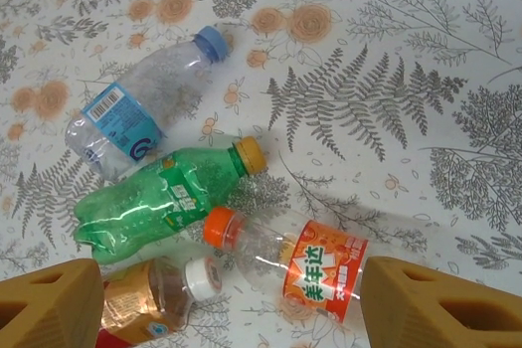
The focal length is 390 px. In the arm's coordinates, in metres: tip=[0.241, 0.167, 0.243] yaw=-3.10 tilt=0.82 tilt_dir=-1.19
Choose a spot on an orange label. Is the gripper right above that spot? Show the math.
Orange label: pixel (324, 262)
Going straight down, the gripper lands at: (322, 265)
Error right in the image ≈ 0.001 m
Error up in the image ≈ 0.002 m
Image right, in the arm's axes = (cos(yaw), sin(yaw)) = (cos(-3.10), sin(-3.10)) = (-0.999, -0.042)
Image up, in the arm's axes = (-sin(yaw), cos(yaw)) = (0.042, -0.999)
Move = error right × image right + error up × image up = 0.001 × (-0.999, -0.042) + 0.002 × (0.042, -0.999) = (-0.001, -0.002) m
Goal = tip + move = (0.241, 0.167) + (-0.001, -0.002) = (0.240, 0.165) m
Length of the move = √((-0.001)² + (-0.002)²) = 0.002 m
Lined up (within 0.02 m)? 0.002 < 0.02, so yes
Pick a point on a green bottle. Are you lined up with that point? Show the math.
Green bottle: pixel (174, 191)
Going straight down, the gripper lands at: (322, 265)
Error right in the image ≈ -0.107 m
Error up in the image ≈ 0.053 m
Image right, in the arm's axes = (cos(yaw), sin(yaw)) = (cos(-3.10), sin(-3.10)) = (-0.999, -0.042)
Image up, in the arm's axes = (-sin(yaw), cos(yaw)) = (0.042, -0.999)
Move = error right × image right + error up × image up = -0.107 × (-0.999, -0.042) + 0.053 × (0.042, -0.999) = (0.109, -0.048) m
Goal = tip + move = (0.241, 0.167) + (0.109, -0.048) = (0.350, 0.119) m
Length of the move = √(0.109² + (-0.048)²) = 0.119 m
Lined up (within 0.02 m)? 0.119 ≥ 0.02, so no
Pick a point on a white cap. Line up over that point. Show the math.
White cap: pixel (201, 270)
Going straight down, the gripper lands at: (322, 265)
Error right in the image ≈ -0.090 m
Error up in the image ≈ -0.004 m
Image right, in the arm's axes = (cos(yaw), sin(yaw)) = (cos(-3.10), sin(-3.10)) = (-0.999, -0.042)
Image up, in the arm's axes = (-sin(yaw), cos(yaw)) = (0.042, -0.999)
Move = error right × image right + error up × image up = -0.090 × (-0.999, -0.042) + (-0.004) × (0.042, -0.999) = (0.090, 0.008) m
Goal = tip + move = (0.241, 0.167) + (0.090, 0.008) = (0.331, 0.175) m
Length of the move = √(0.090² + 0.008²) = 0.090 m
Lined up already (within 0.02 m)? 0.090 ≥ 0.02, so no
